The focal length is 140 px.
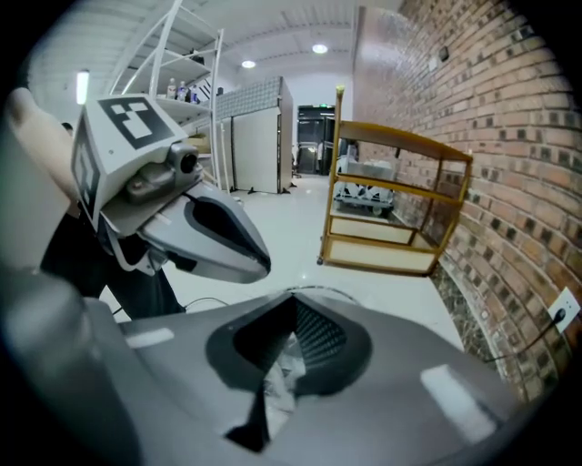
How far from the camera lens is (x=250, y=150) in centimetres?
195.7

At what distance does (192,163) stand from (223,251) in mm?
85

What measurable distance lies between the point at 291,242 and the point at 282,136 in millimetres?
1702

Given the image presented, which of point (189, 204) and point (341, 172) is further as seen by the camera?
point (341, 172)

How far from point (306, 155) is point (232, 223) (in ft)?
17.184

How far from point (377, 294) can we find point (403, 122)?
1623 millimetres

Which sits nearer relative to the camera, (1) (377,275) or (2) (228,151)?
(1) (377,275)

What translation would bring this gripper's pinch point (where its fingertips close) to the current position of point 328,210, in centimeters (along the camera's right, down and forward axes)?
(16.6, -13.4, 50.0)

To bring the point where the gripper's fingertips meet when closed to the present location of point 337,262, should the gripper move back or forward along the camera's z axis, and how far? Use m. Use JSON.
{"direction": "forward", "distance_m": 0.581}

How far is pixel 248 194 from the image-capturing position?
2.155m

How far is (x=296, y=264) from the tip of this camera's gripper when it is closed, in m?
0.640

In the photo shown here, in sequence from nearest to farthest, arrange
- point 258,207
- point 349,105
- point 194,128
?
point 258,207 < point 194,128 < point 349,105

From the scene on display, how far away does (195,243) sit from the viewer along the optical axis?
87mm

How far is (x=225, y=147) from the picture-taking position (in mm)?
2055

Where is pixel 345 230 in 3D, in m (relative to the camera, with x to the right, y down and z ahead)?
(0.350, 0.015, 0.901)

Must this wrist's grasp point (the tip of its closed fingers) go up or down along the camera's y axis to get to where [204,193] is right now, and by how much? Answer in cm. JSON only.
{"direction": "up", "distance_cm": 8.8}

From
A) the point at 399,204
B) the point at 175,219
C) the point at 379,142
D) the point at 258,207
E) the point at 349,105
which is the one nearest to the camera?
the point at 175,219

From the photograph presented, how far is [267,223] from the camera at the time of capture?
118.0cm

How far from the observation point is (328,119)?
14.347 feet

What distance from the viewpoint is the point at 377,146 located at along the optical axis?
177.7 cm

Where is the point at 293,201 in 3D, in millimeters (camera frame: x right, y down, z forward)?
(-4, -359, 1805)

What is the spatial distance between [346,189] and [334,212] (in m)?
0.282

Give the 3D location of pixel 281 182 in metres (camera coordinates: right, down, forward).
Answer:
(-0.194, -0.740, 2.138)

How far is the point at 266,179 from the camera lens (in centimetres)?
209.6

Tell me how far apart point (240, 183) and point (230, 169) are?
0.315m

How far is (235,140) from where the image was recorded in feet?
6.398

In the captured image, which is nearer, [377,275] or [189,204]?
[189,204]
